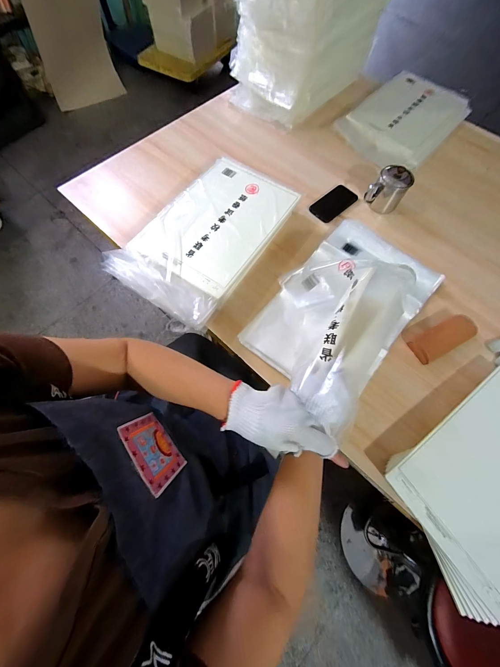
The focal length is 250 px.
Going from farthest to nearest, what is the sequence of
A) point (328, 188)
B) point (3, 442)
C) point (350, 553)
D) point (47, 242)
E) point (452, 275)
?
point (47, 242)
point (350, 553)
point (328, 188)
point (452, 275)
point (3, 442)

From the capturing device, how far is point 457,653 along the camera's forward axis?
62.5 centimetres

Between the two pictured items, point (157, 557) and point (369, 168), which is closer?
point (157, 557)

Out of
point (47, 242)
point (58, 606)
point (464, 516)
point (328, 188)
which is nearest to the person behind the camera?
point (58, 606)

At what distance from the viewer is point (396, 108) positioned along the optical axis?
0.84 m

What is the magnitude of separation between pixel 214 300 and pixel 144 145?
2.254 feet

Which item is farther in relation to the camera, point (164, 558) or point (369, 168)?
point (369, 168)

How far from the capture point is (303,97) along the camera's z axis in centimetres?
79.2

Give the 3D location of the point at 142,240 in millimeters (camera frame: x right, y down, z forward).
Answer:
(-263, -230, 622)

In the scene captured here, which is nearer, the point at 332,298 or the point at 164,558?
the point at 164,558

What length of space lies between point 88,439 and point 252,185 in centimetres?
68.9

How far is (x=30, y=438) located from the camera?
0.660ft

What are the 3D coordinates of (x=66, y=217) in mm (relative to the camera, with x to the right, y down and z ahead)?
(-1319, -838, 1829)

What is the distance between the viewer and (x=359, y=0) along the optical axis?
703mm

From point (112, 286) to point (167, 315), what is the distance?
43.7 cm

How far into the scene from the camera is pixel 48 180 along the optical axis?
195.8cm

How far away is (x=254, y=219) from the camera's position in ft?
2.11

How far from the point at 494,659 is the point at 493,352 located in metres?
0.72

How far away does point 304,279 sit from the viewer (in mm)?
586

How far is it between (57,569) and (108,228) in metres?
0.78

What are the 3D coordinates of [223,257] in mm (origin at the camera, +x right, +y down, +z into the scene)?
(-63, -183, 606)

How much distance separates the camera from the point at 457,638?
64.6 centimetres

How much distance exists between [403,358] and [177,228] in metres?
0.63
